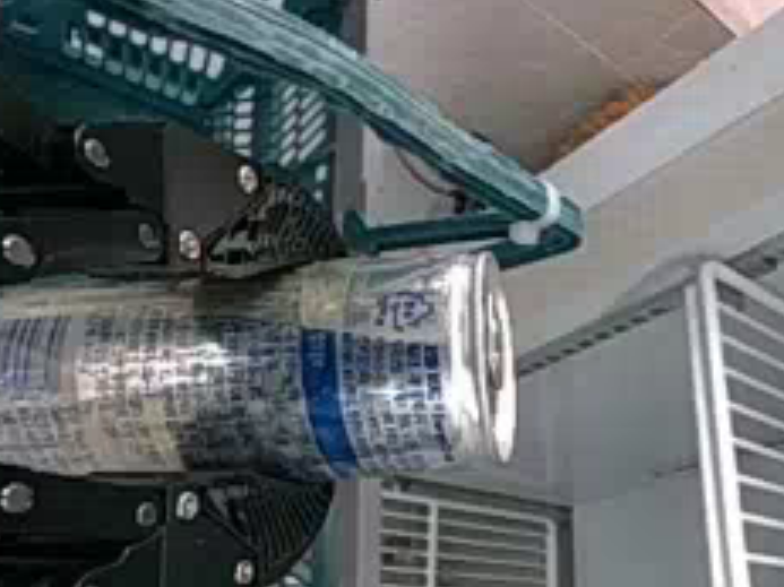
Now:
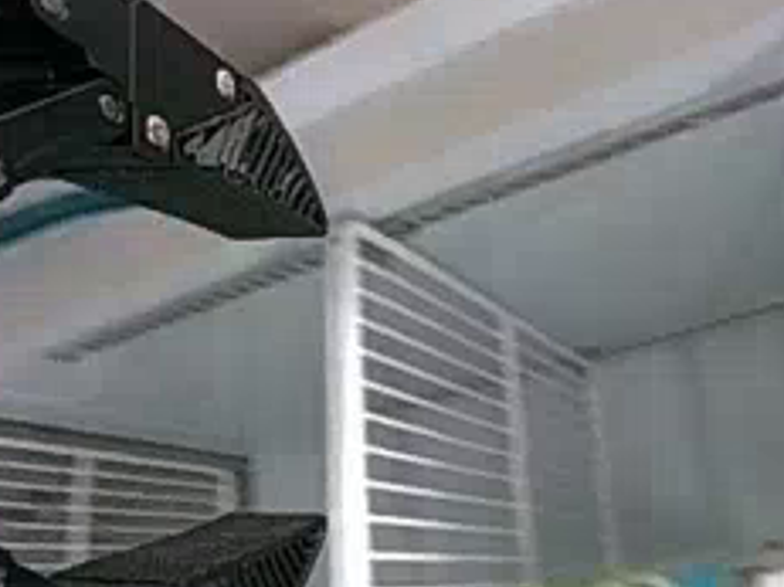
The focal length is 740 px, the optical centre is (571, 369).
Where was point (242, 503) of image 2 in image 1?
[565, 550]
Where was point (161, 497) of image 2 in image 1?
[495, 543]
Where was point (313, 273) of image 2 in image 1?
[659, 321]
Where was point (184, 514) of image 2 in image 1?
[517, 561]
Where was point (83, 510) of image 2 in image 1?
[433, 556]
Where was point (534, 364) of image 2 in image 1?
out of view
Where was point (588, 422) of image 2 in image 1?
out of view
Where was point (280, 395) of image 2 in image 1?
[606, 445]
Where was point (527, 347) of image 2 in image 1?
out of view
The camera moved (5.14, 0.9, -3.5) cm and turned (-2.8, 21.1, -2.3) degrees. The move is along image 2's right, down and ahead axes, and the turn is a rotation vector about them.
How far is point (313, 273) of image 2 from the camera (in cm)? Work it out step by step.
Same point in image 1: (659, 321)
Lens distortion: small
With the camera's turn undone = (659, 321) rotated by (2.8, -21.1, 2.3) degrees = (385, 281)
Parallax in x = 385 - 313 = 72 px
Pixels from centre = 385 - 571 = -186 px
Depth = (focal length * move right - pixels from centre * move ahead) / parallax = (740 * 5.14 - (-186) * (-3.5)) / 72 = (3803.6 - 651) / 72 = 3152.6 / 72 = 43.8 cm
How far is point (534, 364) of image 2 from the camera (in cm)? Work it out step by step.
Same point in image 1: out of view, so can't triangulate
Estimated depth: about 57.6 cm
